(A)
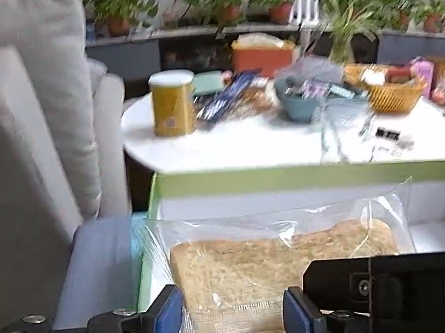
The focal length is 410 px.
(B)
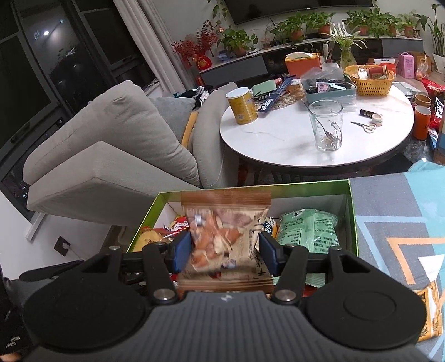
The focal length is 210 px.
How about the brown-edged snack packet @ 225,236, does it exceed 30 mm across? Yes
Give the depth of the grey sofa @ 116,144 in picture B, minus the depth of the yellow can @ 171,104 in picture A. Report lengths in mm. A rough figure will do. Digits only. -371
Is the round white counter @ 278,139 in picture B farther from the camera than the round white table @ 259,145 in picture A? No
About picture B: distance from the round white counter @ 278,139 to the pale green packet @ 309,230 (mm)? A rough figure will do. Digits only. 451
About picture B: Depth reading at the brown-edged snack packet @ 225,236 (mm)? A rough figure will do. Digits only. 134
